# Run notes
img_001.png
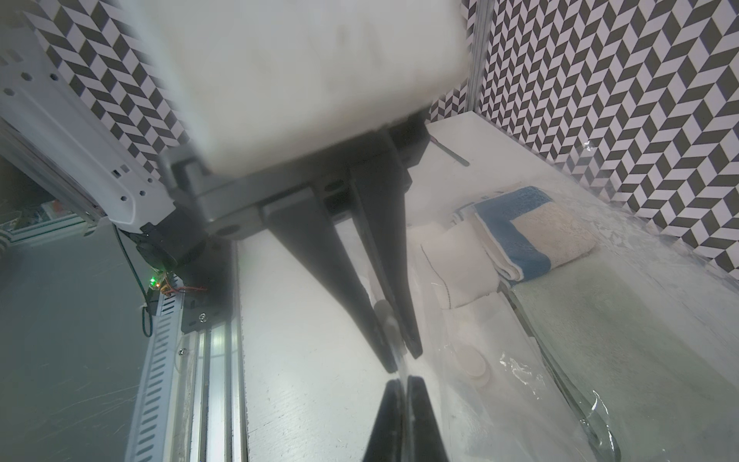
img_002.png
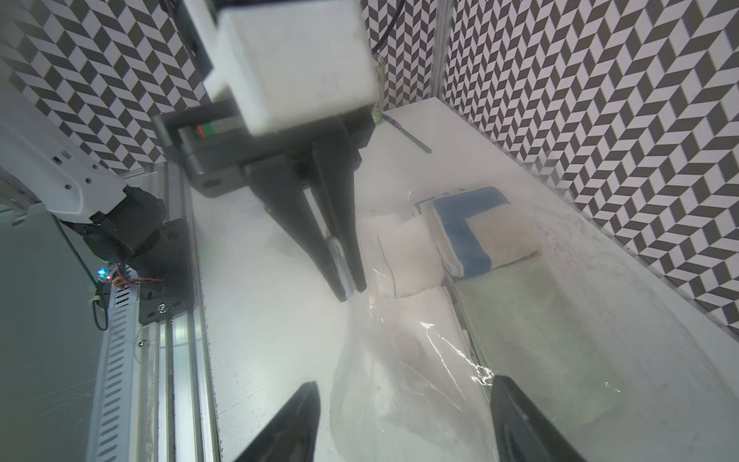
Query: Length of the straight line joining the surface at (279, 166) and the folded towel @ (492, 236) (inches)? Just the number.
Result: 17.8
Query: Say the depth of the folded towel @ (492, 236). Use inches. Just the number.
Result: 19.2
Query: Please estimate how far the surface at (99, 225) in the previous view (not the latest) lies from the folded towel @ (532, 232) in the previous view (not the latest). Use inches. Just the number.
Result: 34.0
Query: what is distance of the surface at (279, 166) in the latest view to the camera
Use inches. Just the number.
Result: 4.8
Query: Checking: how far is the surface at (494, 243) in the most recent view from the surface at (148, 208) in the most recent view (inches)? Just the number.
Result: 22.7
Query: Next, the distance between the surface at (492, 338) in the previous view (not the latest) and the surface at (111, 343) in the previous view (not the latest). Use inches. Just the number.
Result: 21.6
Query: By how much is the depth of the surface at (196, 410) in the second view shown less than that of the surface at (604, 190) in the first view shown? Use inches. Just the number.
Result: 7.4
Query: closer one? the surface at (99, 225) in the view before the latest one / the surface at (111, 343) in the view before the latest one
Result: surface at (111, 343) in the view before the latest one
